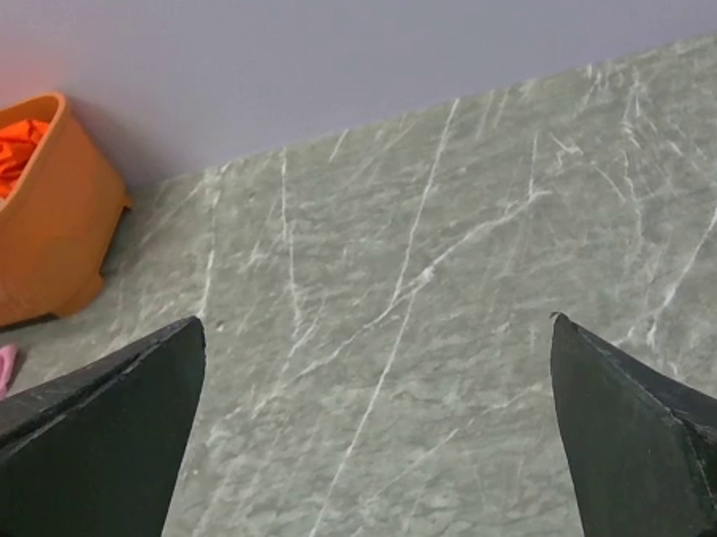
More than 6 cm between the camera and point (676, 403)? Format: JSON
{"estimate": true}
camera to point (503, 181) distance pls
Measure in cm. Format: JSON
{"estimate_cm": 65.4}
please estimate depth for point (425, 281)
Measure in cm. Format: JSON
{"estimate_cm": 61.1}
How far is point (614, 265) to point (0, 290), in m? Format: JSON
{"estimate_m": 0.670}
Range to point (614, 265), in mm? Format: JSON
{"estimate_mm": 538}
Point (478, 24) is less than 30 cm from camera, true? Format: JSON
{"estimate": false}
